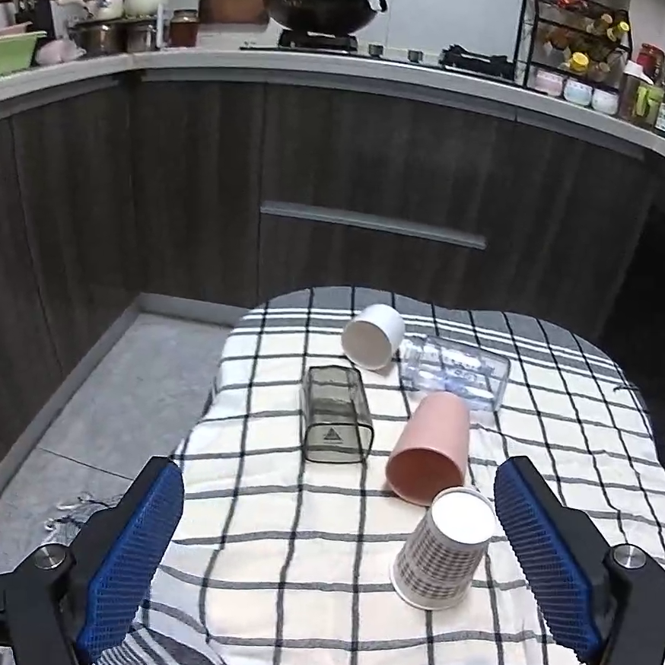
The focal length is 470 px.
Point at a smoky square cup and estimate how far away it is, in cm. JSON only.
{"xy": [335, 416], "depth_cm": 50.5}
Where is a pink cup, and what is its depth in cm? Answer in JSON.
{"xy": [430, 447], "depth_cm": 39.2}
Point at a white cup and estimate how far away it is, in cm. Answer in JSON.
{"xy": [373, 336], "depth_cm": 56.2}
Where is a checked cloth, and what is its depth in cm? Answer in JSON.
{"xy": [314, 553], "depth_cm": 37.0}
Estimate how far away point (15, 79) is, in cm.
60.2
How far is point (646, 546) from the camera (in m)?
0.38
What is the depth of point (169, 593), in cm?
31.1
